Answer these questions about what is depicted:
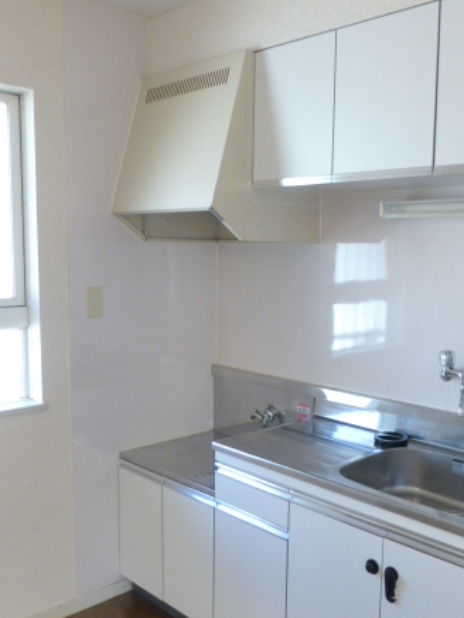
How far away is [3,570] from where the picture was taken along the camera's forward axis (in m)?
2.73

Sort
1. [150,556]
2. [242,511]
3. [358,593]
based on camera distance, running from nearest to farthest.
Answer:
[358,593], [242,511], [150,556]

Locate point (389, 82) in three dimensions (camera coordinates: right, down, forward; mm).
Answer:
(484, -693, 2053)

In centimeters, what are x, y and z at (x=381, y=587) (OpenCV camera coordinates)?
(45, 83, 196)

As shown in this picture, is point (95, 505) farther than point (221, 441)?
Yes

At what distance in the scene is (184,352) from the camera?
10.7ft

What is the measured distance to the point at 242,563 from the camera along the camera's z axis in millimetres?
2448

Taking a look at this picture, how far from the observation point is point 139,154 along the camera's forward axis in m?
2.88

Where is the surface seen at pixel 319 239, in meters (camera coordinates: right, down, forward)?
(0.36, -0.29, 2.80)

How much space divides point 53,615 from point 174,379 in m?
1.15

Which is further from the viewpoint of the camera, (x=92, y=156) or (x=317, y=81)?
(x=92, y=156)

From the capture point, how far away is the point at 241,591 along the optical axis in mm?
2463

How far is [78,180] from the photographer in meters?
2.83

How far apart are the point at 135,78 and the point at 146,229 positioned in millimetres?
660

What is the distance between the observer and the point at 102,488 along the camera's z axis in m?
3.02

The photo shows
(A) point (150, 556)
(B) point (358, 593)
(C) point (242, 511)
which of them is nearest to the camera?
(B) point (358, 593)

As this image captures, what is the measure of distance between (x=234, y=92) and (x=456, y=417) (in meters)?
1.43

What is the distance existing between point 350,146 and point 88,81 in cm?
126

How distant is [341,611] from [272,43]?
1956 mm

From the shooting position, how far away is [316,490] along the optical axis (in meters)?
2.14

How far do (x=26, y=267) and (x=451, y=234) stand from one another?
169 centimetres

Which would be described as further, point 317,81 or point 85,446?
point 85,446

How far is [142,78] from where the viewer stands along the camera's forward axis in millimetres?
3013
